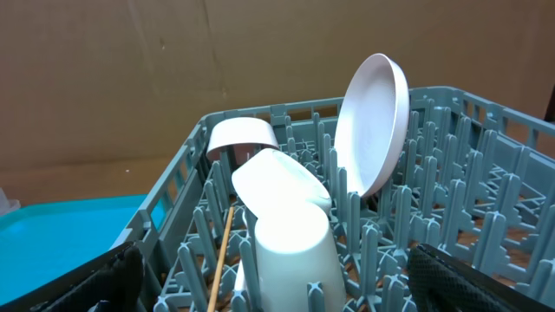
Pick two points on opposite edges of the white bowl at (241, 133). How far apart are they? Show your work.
Physical size ≈ 10.0 cm
Edges: (210, 140), (276, 140)
Size in pixels = 276 − 210 = 66 px
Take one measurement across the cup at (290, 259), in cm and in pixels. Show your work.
Physical size ≈ 6.0 cm
Edges: (257, 264), (337, 254)
Size in pixels = √((337 − 257)² + (264 − 254)²) = 81 px
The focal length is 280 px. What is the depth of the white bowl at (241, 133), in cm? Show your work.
Depth = focal length × physical size ÷ size in pixels = 280 × 10.0 ÷ 66 = 42.4 cm
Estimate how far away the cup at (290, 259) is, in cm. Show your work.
Depth = focal length × physical size ÷ size in pixels = 280 × 6.0 ÷ 81 = 20.7 cm
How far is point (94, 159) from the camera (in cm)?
67.9
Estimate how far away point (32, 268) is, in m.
0.372
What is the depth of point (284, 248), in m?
0.196
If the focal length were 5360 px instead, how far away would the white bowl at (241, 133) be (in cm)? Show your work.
Depth = focal length × physical size ÷ size in pixels = 5360 × 10.0 ÷ 66 = 812.1 cm
